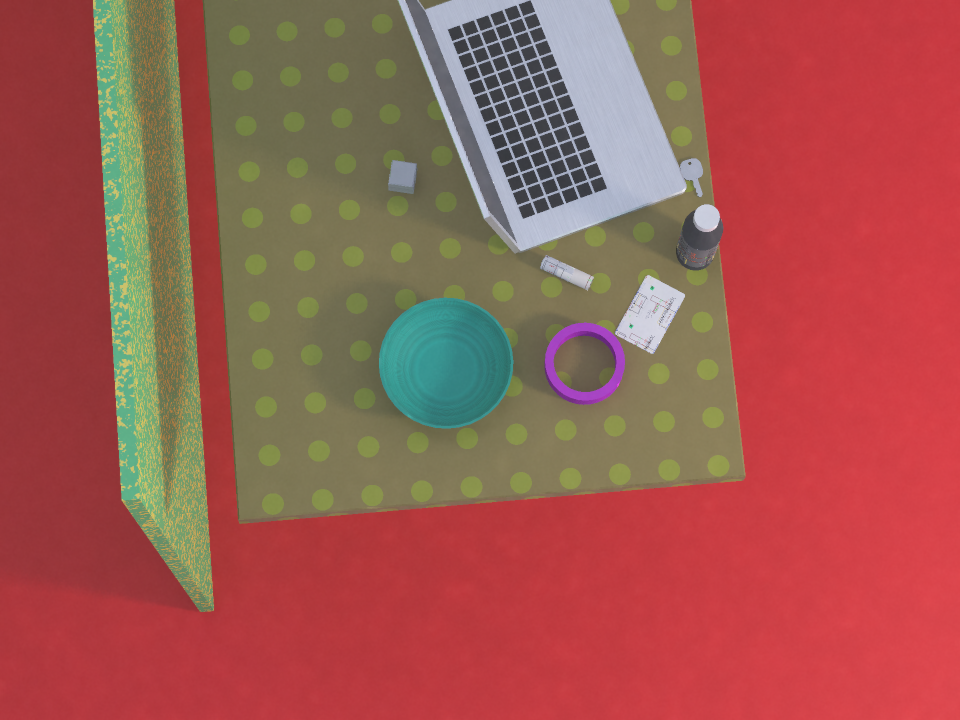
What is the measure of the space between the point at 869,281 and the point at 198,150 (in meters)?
1.03

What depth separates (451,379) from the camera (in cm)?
313.1

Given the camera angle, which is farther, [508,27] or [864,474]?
[864,474]

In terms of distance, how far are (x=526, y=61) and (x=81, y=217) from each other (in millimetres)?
943

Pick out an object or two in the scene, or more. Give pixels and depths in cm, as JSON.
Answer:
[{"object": "key", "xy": [692, 173], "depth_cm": 319.5}, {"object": "laptop", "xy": [545, 113], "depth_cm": 320.2}]

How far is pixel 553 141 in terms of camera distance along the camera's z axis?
3192 mm

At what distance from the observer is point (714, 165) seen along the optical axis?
12.807 feet

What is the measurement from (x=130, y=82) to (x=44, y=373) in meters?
0.79

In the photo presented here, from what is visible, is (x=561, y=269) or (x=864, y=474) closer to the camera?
(x=561, y=269)

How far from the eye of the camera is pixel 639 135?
10.487ft

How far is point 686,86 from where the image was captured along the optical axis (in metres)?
3.22

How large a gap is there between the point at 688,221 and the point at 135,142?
682 mm

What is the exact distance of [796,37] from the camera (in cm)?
395.2

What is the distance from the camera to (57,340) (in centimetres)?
383.1

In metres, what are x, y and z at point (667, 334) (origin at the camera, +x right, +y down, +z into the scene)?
(0.229, -0.031, 3.150)

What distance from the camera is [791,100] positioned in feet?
12.89

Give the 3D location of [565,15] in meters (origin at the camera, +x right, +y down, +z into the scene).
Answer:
(0.107, -0.431, 3.232)

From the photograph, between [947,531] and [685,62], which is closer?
[685,62]
